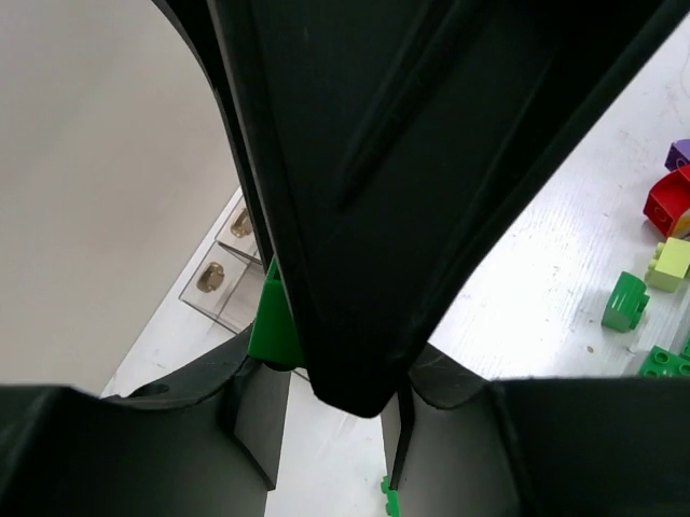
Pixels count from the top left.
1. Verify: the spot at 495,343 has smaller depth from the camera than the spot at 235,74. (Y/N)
N.
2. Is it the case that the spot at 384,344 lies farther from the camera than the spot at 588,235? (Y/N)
N.
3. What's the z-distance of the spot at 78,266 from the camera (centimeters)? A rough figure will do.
About 48 cm.
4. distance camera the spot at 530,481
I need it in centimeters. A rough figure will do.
About 3 cm.
